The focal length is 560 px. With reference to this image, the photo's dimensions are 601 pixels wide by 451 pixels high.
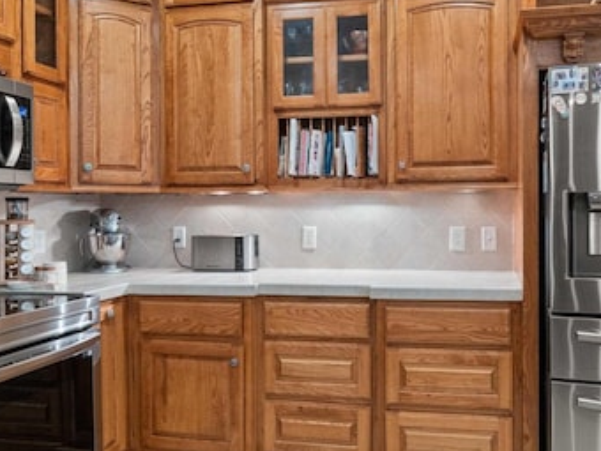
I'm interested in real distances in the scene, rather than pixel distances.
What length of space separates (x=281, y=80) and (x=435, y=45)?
2.54 feet

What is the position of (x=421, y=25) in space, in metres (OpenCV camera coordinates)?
(0.56, -0.92, 2.48)

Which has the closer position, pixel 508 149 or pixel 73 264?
pixel 508 149

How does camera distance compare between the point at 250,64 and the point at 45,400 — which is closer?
the point at 45,400

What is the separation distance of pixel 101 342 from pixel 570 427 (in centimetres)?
188

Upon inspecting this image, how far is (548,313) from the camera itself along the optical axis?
1.96 m

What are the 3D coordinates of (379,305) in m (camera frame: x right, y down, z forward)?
(0.34, 0.33, 2.32)

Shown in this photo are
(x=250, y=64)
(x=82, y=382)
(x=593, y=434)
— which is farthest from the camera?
(x=250, y=64)

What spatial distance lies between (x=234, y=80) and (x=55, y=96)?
2.58 feet

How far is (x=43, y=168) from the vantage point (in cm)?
265

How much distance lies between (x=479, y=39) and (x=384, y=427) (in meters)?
1.73

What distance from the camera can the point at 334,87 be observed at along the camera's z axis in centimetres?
270

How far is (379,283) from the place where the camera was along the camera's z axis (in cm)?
236

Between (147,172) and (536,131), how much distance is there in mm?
1868

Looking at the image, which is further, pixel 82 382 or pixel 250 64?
pixel 250 64

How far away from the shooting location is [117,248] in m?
3.09

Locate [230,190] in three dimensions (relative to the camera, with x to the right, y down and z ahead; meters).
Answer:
(-0.33, -0.18, 2.86)

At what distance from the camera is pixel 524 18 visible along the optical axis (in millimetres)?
1939

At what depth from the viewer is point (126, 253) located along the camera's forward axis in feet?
10.6

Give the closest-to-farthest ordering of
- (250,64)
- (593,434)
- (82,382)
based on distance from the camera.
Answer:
1. (593,434)
2. (82,382)
3. (250,64)

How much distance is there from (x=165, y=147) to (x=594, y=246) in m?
2.06

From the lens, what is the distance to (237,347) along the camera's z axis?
252 cm

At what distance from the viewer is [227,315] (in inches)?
99.7
